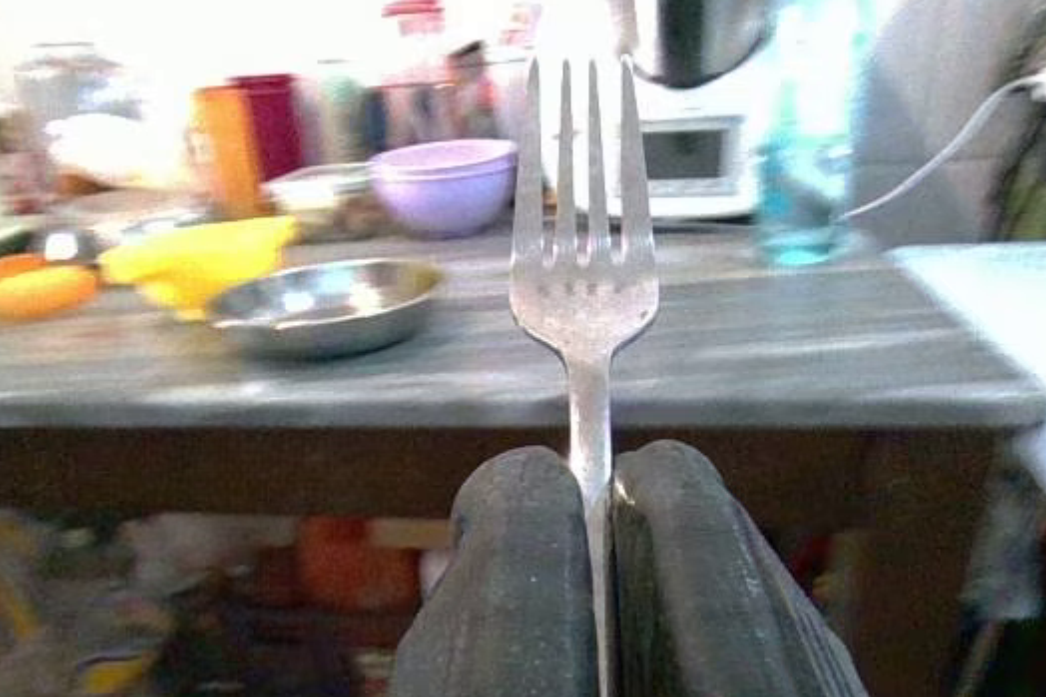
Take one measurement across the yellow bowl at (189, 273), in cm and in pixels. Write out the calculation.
Actual span ≈ 11.0 cm
Opposite edges: (121, 283), (281, 260)
Span in pixels = √((281 − 121)² + (283 − 260)²) = 162 px
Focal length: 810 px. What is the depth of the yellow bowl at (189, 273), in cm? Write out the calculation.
Depth = focal length × actual span ÷ span in pixels = 810 × 11.0 ÷ 162 = 55.0 cm
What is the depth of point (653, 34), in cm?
76.8
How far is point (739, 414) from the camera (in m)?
0.42
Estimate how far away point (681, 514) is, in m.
0.07
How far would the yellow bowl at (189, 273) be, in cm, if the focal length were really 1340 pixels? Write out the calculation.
Depth = focal length × actual span ÷ span in pixels = 1340 × 11.0 ÷ 162 = 91.0 cm
